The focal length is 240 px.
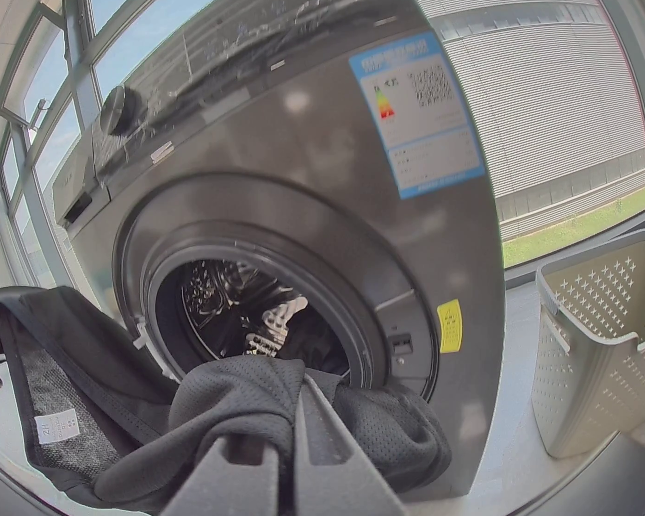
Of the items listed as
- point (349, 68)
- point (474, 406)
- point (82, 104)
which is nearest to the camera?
point (349, 68)

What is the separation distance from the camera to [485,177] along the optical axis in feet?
0.513

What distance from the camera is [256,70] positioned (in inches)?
5.92

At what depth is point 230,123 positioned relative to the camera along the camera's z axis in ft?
0.562

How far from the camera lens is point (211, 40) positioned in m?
0.141

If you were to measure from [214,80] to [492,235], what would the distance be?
0.833 ft

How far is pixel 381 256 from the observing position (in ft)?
0.644

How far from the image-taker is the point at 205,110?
0.169m

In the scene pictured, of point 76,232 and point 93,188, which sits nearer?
point 93,188

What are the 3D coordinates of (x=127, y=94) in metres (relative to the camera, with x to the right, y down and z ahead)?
(-0.194, -0.170, 0.162)

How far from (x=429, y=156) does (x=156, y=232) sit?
0.291 meters

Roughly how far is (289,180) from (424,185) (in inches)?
4.05

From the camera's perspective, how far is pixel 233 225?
219mm

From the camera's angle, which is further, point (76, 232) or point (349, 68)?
point (76, 232)

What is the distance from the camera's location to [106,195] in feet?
0.734

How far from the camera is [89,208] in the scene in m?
0.241

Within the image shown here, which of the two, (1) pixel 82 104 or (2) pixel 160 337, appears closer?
(2) pixel 160 337

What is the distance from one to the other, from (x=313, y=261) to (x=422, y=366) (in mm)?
154

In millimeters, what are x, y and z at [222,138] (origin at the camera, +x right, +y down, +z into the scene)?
(-83, -103, 177)

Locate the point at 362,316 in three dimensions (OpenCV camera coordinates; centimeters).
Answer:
(3.8, 5.5, 22.6)

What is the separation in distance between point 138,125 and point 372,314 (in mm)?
301

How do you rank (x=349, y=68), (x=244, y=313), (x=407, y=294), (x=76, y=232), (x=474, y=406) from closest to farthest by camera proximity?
(x=349, y=68) → (x=407, y=294) → (x=474, y=406) → (x=76, y=232) → (x=244, y=313)

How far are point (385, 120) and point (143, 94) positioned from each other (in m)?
0.235
